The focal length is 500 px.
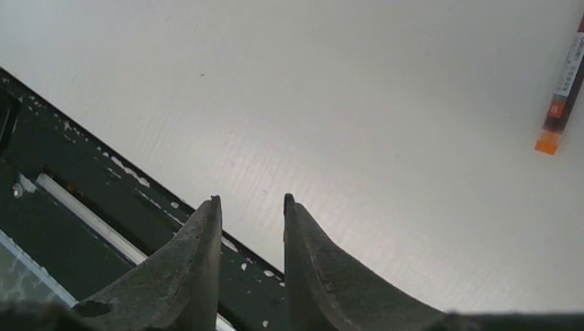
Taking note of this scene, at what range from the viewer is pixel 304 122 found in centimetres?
29.9

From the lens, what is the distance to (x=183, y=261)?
95mm

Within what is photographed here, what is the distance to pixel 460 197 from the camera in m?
0.271

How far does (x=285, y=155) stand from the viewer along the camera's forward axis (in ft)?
1.003

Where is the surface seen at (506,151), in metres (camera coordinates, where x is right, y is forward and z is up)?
(0.109, 0.261, 0.007)

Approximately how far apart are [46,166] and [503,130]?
326mm

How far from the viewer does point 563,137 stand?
25.1 cm

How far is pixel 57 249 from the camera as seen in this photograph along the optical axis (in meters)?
0.382

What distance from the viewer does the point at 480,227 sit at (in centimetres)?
26.9

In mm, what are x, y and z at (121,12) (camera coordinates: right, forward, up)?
(-121, 342, 109)

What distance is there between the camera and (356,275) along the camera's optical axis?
0.091 metres

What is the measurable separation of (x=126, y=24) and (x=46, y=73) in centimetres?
8.6

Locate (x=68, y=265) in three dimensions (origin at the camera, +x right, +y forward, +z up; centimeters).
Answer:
(-17.5, 37.8, -7.8)

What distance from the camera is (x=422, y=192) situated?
0.278 metres

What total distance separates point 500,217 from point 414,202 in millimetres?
44

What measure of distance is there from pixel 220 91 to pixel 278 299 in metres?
0.137

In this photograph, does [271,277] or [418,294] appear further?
[271,277]

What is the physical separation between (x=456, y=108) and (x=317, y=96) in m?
0.078

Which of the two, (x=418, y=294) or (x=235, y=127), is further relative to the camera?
(x=235, y=127)

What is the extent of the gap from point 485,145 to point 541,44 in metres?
0.056

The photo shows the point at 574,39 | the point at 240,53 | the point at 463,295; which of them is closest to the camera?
the point at 574,39

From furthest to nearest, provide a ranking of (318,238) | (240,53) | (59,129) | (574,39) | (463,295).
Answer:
1. (59,129)
2. (240,53)
3. (463,295)
4. (574,39)
5. (318,238)

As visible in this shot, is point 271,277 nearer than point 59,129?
Yes
